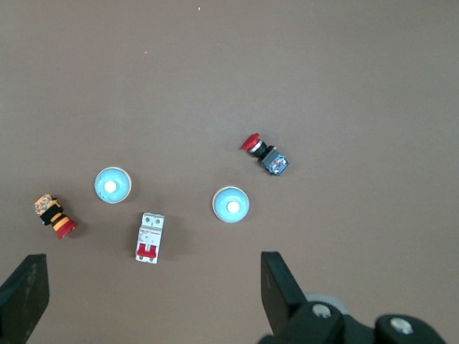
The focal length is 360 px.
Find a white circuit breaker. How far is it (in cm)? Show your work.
Position in the image: (151, 228)
Endpoints: (145, 262), (153, 214)
Size in the image = √((153 - 145)² + (262 - 214)²) = 49 px
Actual size ≈ 7.7 cm
Depth = focal length · actual size / size in the image = 360 · 7.7 / 49 = 56.6 cm
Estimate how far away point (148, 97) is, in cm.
66.2
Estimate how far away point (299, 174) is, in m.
0.65
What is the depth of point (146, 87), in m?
0.66
